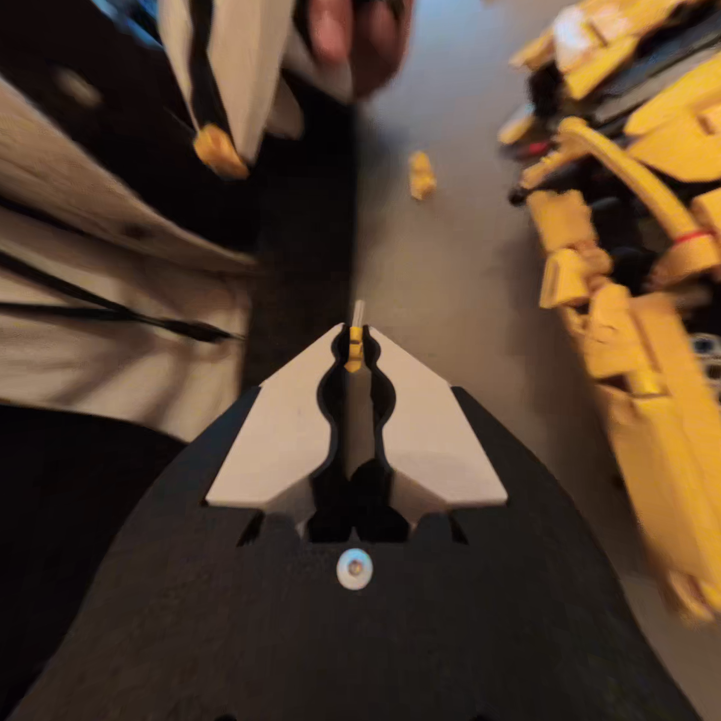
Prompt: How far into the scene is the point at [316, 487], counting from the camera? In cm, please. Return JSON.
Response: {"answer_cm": 6.9}

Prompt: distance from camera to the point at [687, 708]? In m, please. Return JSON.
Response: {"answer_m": 0.040}

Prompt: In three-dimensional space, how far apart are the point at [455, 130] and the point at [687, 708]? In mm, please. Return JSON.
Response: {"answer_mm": 269}

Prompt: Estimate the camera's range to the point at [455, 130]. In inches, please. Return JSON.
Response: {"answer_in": 8.3}

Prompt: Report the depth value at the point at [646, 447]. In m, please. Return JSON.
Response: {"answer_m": 0.091}

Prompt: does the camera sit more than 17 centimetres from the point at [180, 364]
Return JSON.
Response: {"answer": true}

